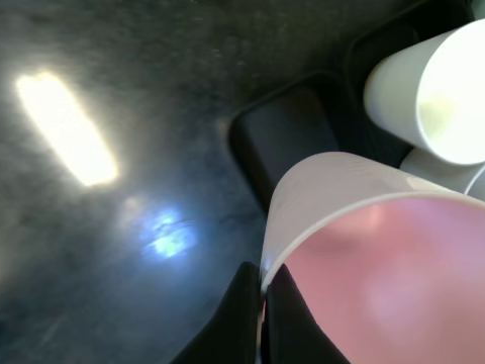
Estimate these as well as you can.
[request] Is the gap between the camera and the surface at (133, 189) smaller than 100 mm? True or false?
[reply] False
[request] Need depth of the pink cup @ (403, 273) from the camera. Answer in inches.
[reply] 5.6 in
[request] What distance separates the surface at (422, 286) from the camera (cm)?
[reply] 13.5 cm
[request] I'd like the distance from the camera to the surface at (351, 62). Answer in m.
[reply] 0.253 m
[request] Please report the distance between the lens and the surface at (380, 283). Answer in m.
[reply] 0.147 m
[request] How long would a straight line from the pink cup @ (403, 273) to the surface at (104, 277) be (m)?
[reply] 0.218 m
